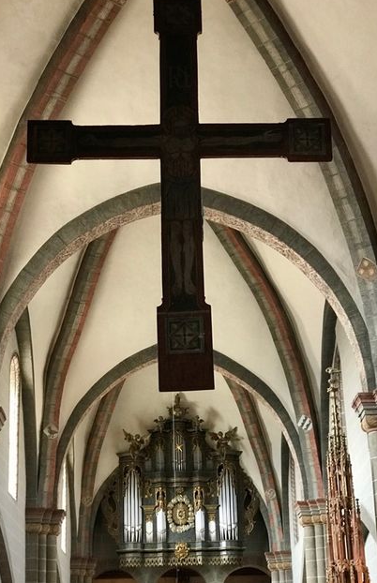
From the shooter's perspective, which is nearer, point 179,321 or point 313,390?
point 179,321

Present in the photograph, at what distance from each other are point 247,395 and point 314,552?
6.05 m

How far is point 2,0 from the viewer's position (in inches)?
547

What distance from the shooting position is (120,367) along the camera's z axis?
23.8m

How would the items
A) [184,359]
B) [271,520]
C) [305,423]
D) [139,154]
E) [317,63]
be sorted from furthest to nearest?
[271,520] > [305,423] > [317,63] > [139,154] > [184,359]

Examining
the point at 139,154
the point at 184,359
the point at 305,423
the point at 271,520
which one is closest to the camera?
the point at 184,359

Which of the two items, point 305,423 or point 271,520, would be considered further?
point 271,520

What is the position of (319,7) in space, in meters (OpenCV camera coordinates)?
(1.65, -3.59, 13.98)

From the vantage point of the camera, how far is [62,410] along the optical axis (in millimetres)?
22638

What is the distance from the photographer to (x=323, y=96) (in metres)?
15.2

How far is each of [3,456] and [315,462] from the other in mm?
6113

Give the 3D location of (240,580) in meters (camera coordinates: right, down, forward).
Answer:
(1.42, 7.88, 29.89)

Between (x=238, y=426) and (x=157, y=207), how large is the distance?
11.8m

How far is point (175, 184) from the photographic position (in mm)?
8403

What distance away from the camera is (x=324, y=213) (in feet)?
53.6

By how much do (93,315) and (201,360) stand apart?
14.9 metres

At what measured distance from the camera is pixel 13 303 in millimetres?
16609

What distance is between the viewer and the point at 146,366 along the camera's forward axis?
24208 millimetres

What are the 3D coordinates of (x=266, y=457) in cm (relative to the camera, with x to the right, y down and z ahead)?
(191, 406, 2681)

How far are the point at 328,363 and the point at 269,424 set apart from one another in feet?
21.1

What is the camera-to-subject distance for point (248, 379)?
23.4 metres

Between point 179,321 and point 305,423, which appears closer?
point 179,321

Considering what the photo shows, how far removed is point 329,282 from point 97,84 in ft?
14.7
